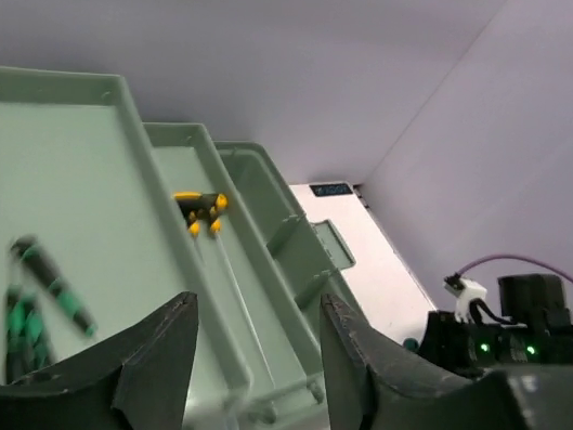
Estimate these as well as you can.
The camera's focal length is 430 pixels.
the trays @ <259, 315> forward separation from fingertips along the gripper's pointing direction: 17.2 centimetres
